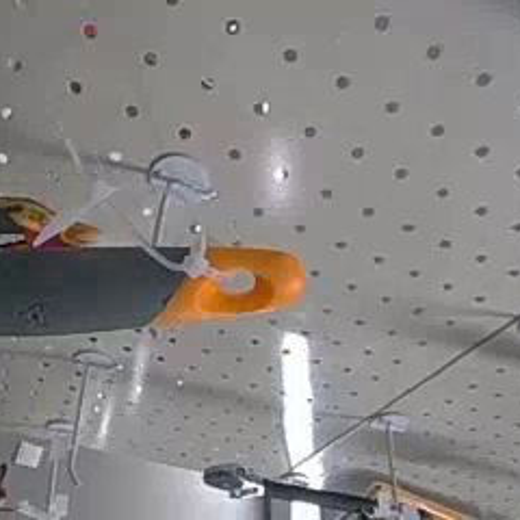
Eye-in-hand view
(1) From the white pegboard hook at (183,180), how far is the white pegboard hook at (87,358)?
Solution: 205 millimeters
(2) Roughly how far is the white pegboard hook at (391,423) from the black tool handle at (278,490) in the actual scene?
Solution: 152 millimeters
